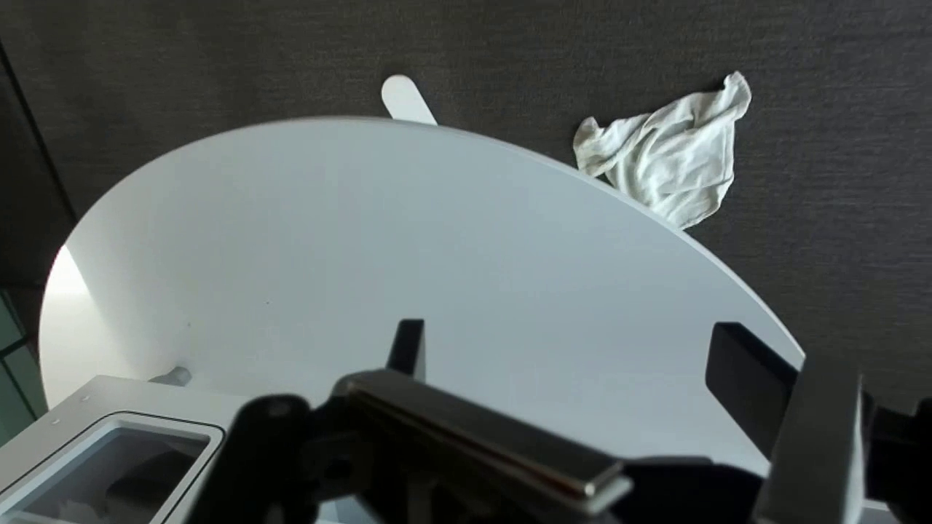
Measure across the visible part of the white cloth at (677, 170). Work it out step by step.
Real size ≈ 26.0 cm
Edges: (658, 109), (694, 224)
Apparent size = √((694 - 658)² + (224 - 109)²) = 121 px
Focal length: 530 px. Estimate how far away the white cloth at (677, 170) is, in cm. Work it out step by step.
Depth = focal length · real size / apparent size = 530 · 26.0 / 121 = 113.9 cm
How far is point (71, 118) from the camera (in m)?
1.420
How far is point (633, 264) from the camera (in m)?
0.432
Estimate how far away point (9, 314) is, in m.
1.452
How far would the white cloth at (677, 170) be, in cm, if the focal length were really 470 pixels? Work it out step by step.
Depth = focal length · real size / apparent size = 470 · 26.0 / 121 = 101.0 cm
